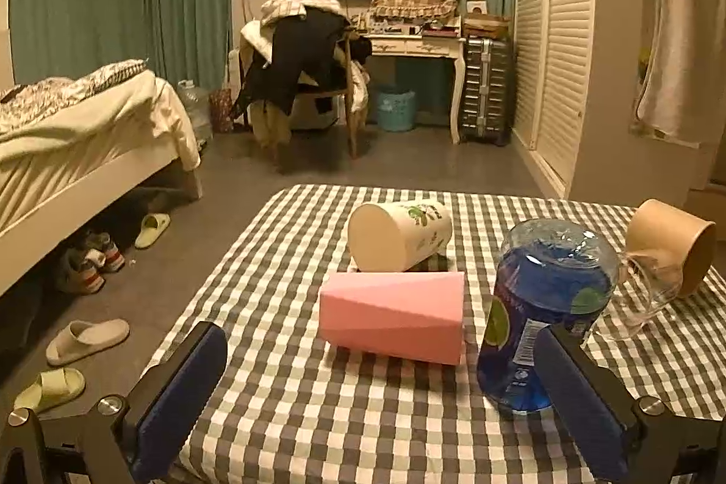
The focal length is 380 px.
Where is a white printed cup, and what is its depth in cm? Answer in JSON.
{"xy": [398, 234], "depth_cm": 30.2}
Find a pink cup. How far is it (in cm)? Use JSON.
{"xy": [393, 316], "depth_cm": 22.9}
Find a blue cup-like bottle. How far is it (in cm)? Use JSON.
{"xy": [546, 312], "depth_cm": 17.2}
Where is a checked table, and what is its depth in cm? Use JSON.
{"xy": [369, 418], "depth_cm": 20.6}
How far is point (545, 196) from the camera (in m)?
1.69
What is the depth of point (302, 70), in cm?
158.7
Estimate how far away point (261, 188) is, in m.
1.78
